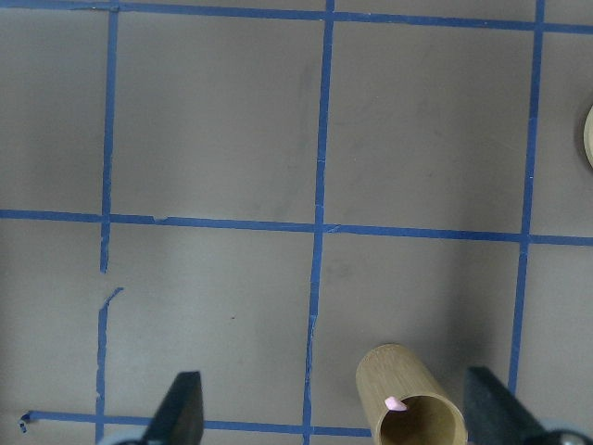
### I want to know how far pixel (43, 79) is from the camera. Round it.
around 0.49m

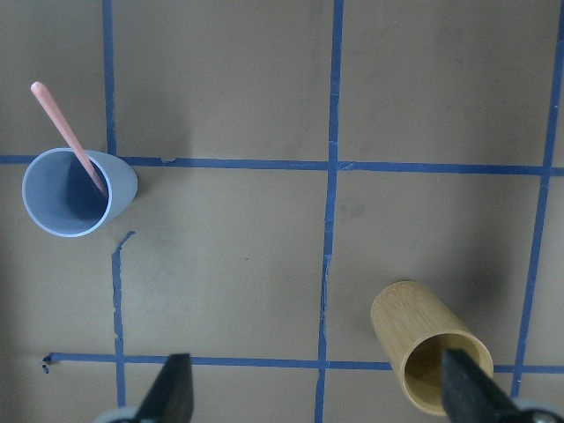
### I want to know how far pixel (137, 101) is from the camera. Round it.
around 0.44m

